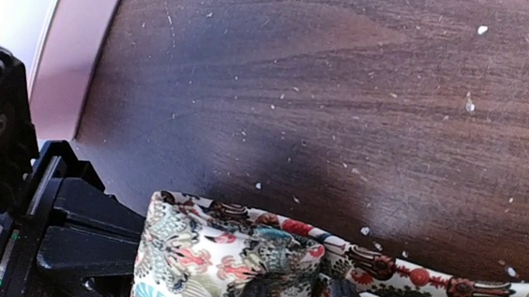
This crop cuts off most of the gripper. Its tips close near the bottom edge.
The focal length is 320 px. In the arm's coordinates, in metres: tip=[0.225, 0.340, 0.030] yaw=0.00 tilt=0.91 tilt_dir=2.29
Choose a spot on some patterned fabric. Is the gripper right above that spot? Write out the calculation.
Patterned fabric: pixel (204, 247)
Spot straight below the gripper: (297, 295)
Error right in the image ≈ -0.015 m
Error up in the image ≈ 0.017 m
Image right, in the arm's axes = (cos(yaw), sin(yaw)) = (cos(0.00), sin(0.00)) = (1.000, 0.000)
Image up, in the arm's axes = (-sin(yaw), cos(yaw)) = (0.000, 1.000)
Move = error right × image right + error up × image up = -0.015 × (1.000, 0.000) + 0.017 × (0.000, 1.000) = (-0.015, 0.017) m
Goal = tip + move = (0.225, 0.340) + (-0.015, 0.017) = (0.210, 0.357) m
Distance to move = √((-0.015)² + 0.017²) = 0.023 m
Lined up (within 0.02 m)? 0.023 ≥ 0.02, so no
